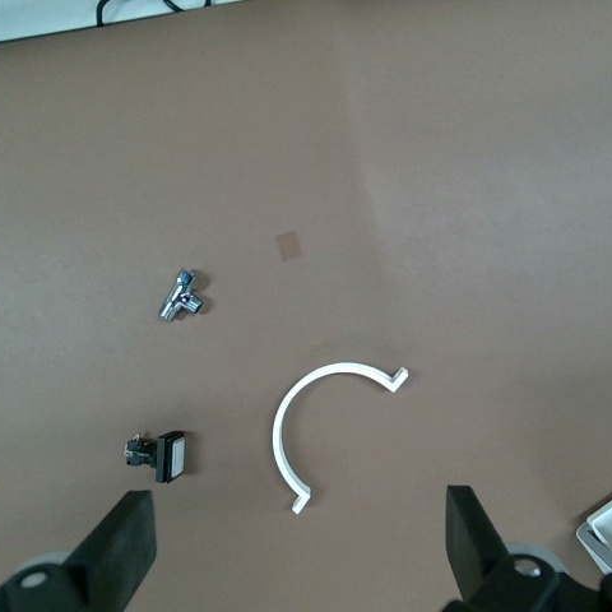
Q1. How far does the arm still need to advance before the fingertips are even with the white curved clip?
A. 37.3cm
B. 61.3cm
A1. A

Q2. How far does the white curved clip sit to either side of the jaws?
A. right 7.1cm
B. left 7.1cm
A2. A

